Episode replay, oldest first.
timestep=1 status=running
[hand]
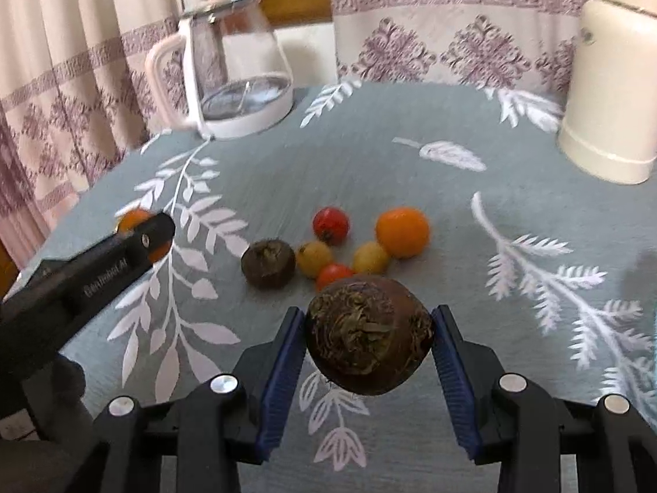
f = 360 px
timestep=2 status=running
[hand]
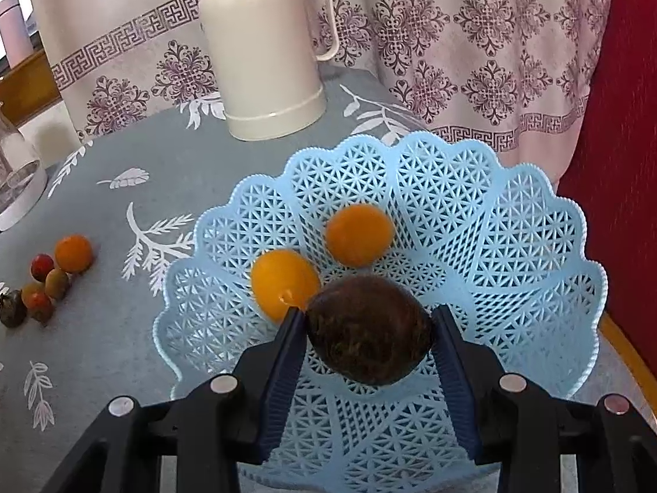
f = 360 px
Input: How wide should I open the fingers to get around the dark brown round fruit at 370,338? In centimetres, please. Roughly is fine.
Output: 4cm
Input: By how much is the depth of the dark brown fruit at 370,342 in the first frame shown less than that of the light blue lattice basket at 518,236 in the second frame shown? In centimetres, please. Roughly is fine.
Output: 9cm
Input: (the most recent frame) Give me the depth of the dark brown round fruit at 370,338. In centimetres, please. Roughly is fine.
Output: 10cm
